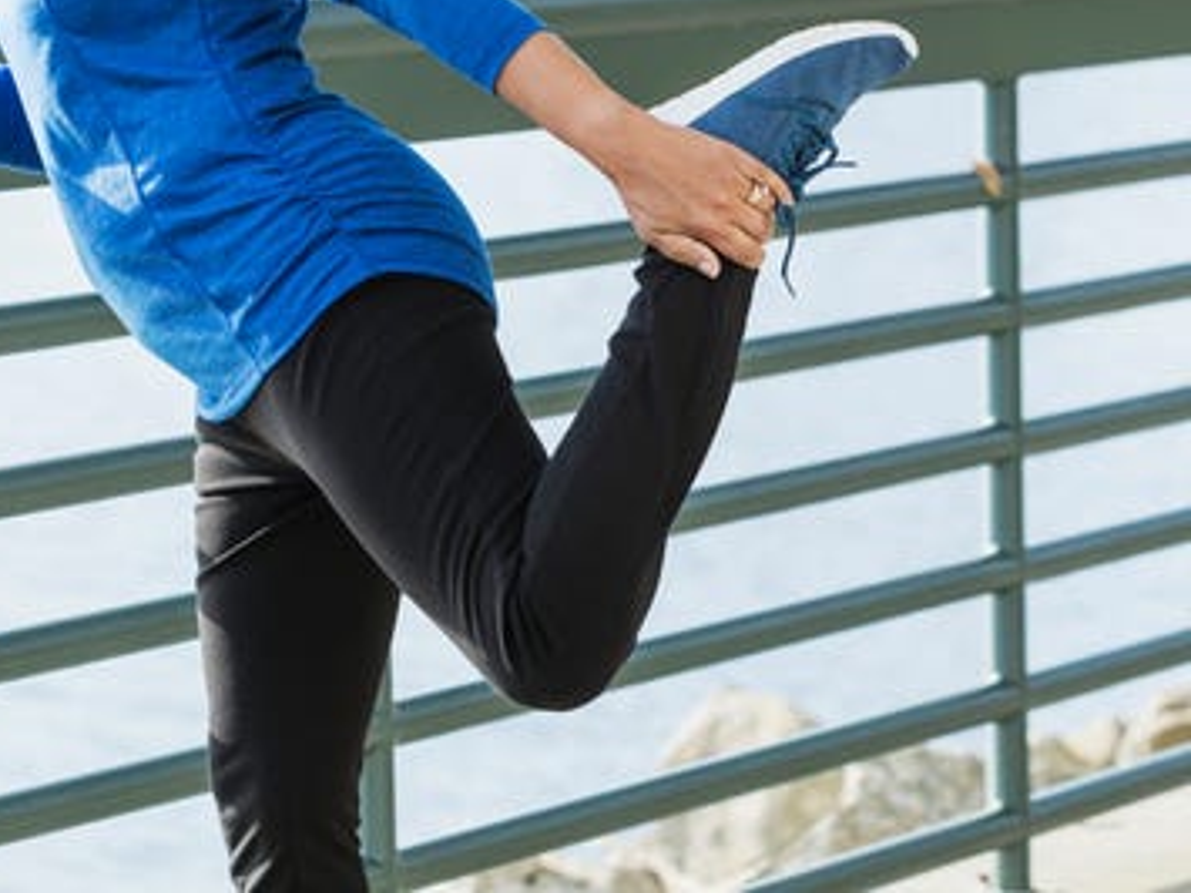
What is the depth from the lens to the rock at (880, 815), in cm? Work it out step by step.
Opposite edges: (776, 864), (985, 796)
True size across the view ≈ 35.5 cm
Size in the image = √((985 − 776)² + (864 − 796)²) = 220 px
Focal length ≈ 5740 px
Depth = focal length × true size / size in the image = 5740 × 35.5 / 220 = 926.2 cm
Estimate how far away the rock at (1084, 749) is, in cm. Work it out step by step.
Opposite edges: (1030, 763), (1124, 735)
True size across the view ≈ 17.6 cm
Size in the image = √((1124 − 1030)² + (763 − 735)²) = 98 px
Depth = focal length × true size / size in the image = 5740 × 17.6 / 98 = 1030.9 cm
